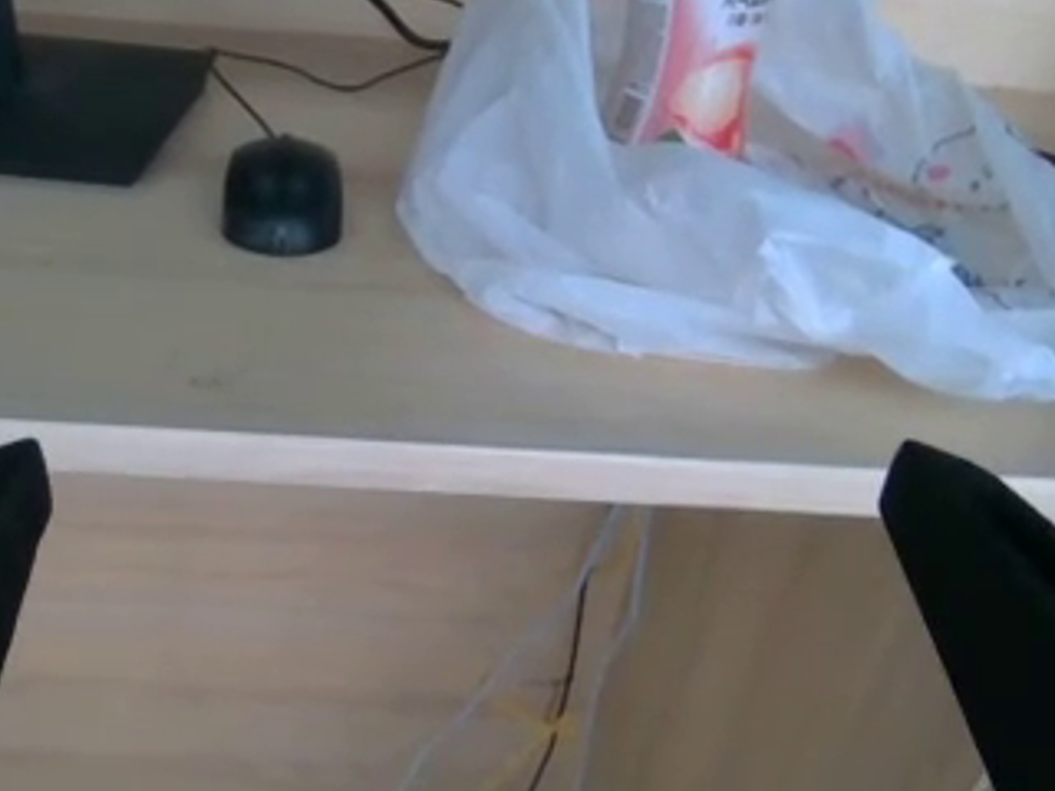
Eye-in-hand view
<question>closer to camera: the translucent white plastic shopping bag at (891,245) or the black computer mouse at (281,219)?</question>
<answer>The translucent white plastic shopping bag</answer>
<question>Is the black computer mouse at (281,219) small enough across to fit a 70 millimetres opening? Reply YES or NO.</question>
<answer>YES</answer>
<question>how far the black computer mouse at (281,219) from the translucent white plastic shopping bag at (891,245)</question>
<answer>Around 23.5 centimetres</answer>
